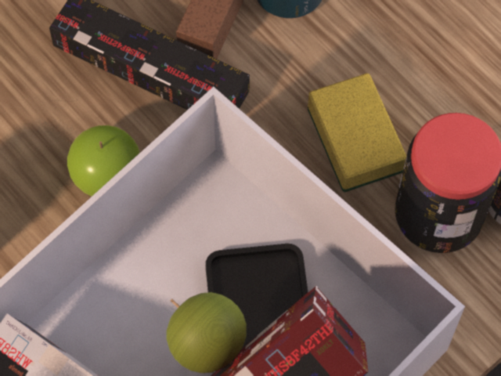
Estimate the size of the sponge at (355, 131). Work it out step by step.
Real span ≈ 10.3 cm
Opposite edges: (335, 83), (377, 181)
Span in the image = sqrt((377 - 335)^2 + (181 - 83)^2) = 107 px
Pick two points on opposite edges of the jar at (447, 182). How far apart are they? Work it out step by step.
Real span ≈ 8.2 cm
Opposite edges: (403, 171), (494, 194)
Span in the image = sqrt((494 - 403)^2 + (194 - 171)^2) = 94 px
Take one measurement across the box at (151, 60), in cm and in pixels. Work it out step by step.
Real span ≈ 20.1 cm
Opposite edges: (57, 16), (242, 103)
Span in the image = sqrt((242 - 57)^2 + (103 - 16)^2) = 204 px
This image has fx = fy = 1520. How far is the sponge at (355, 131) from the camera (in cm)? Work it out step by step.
Depth = focal length * real span / span in the image = 1520 * 10.3 / 107 = 146.3 cm
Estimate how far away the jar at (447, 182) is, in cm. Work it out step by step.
Depth = focal length * real span / span in the image = 1520 * 8.2 / 94 = 132.6 cm
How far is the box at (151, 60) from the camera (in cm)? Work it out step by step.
Depth = focal length * real span / span in the image = 1520 * 20.1 / 204 = 149.8 cm
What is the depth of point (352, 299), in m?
1.418
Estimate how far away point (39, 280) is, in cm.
135.6
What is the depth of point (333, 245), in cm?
141.7
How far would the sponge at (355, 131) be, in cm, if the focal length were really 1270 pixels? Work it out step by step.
Depth = focal length * real span / span in the image = 1270 * 10.3 / 107 = 122.3 cm
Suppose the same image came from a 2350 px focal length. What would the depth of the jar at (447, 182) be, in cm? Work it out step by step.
Depth = focal length * real span / span in the image = 2350 * 8.2 / 94 = 205.0 cm
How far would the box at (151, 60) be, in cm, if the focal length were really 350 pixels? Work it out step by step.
Depth = focal length * real span / span in the image = 350 * 20.1 / 204 = 34.5 cm
